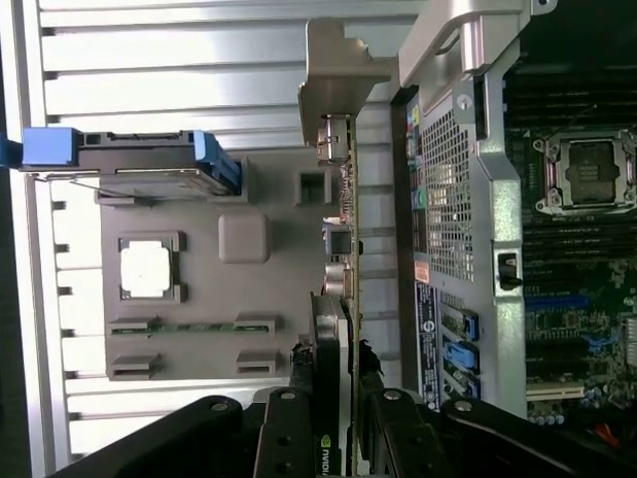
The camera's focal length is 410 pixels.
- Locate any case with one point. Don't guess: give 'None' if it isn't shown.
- (463, 188)
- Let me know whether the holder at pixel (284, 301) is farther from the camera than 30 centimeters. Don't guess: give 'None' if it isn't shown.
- Yes
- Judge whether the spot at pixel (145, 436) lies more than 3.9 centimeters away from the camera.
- Yes
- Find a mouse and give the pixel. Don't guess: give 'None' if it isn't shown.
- None
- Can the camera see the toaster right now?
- No
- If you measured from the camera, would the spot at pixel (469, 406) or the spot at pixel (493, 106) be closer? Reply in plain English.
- The spot at pixel (469, 406) is nearer.
